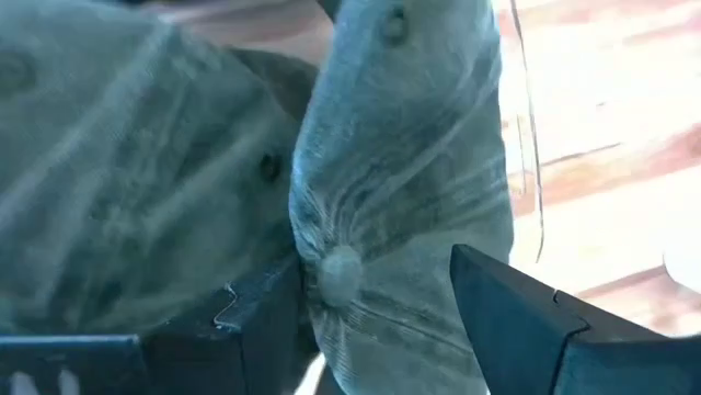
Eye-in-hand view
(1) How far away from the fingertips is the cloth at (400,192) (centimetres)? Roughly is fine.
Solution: It's 2 cm.
